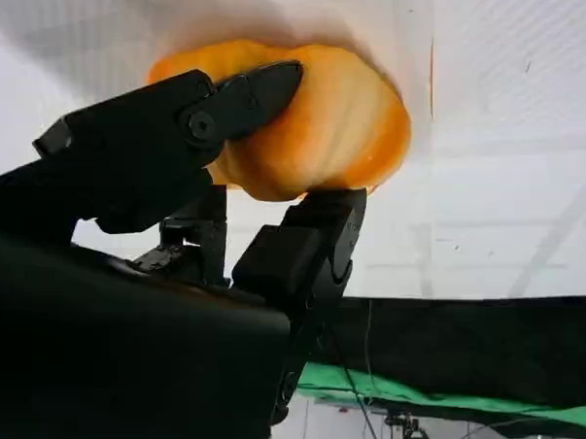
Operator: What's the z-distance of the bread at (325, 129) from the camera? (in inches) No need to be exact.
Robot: 5 inches
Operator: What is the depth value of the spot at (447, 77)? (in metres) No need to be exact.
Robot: 0.15 metres
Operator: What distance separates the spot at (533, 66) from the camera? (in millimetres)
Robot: 136 millimetres
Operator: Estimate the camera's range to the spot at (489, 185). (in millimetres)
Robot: 207 millimetres
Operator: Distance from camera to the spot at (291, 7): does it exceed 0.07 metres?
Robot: yes
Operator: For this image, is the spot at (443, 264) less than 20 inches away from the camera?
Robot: yes
